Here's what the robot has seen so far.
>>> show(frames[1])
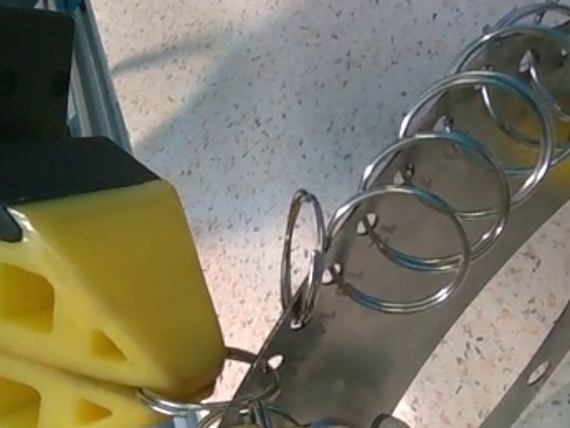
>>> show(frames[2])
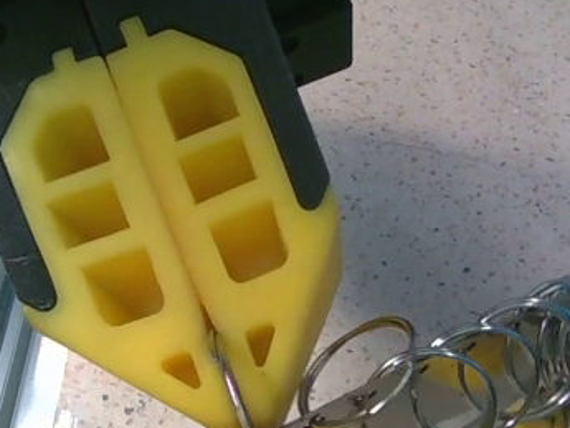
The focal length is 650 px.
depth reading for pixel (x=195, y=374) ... 99 millimeters
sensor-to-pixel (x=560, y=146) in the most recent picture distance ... 376 millimeters
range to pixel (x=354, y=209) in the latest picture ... 347 millimeters
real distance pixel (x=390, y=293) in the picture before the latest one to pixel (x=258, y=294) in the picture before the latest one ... 163 millimeters
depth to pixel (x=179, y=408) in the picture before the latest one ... 100 millimeters
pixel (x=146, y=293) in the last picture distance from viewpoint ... 103 millimeters
